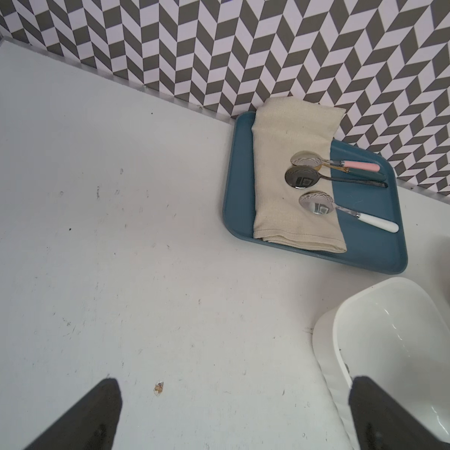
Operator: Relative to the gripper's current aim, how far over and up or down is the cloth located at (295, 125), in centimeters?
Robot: 13.9 centimetres right, then 4.7 centimetres up
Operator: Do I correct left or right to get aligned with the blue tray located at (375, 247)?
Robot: right
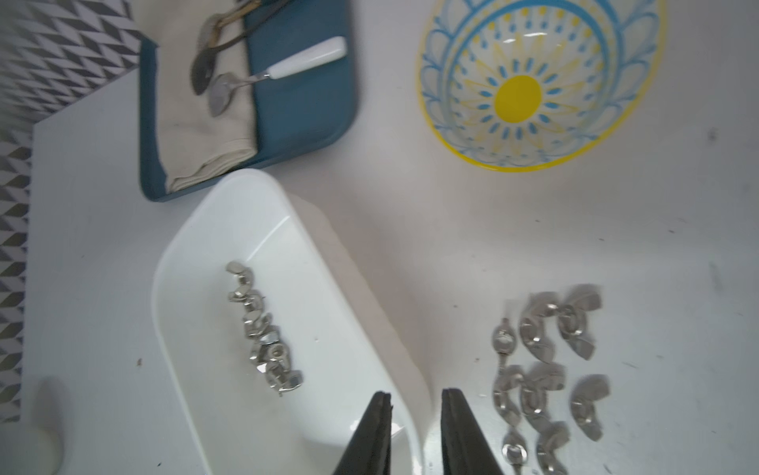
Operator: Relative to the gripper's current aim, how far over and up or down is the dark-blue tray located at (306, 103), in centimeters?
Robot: 8.3 centimetres left, then 8.7 centimetres up
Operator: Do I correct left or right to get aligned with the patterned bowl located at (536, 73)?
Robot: right
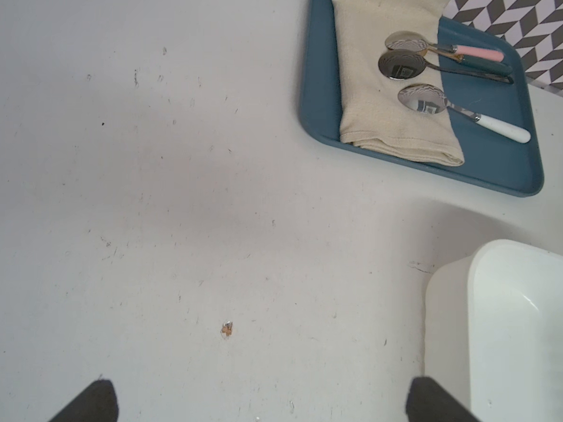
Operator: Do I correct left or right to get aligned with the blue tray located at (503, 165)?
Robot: right
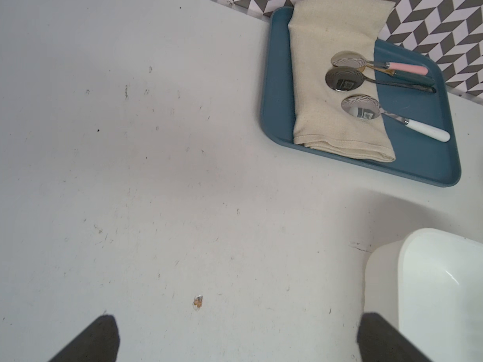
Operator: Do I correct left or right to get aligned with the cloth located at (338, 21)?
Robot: right
